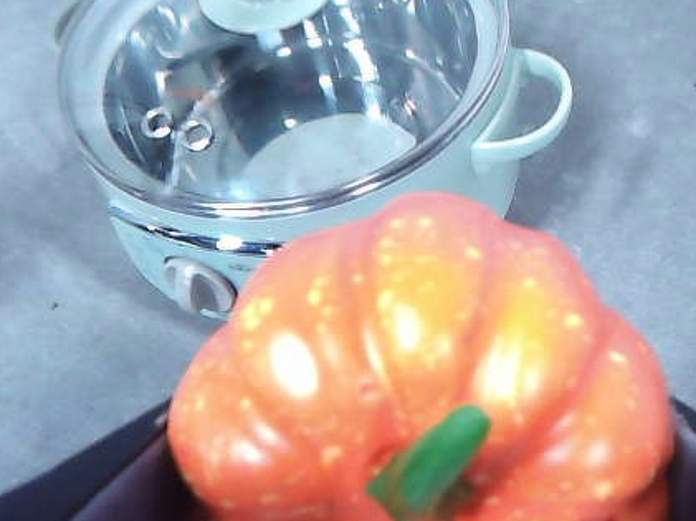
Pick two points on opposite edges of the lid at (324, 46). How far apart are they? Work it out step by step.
Actual span ≈ 23.9 cm
Edge pixels: (60, 95), (506, 14)
Apparent span = sqrt((506 - 60)^2 + (95 - 14)^2) = 453 px
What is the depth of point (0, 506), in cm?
7.5
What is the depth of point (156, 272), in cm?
39.0
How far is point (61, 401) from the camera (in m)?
0.448
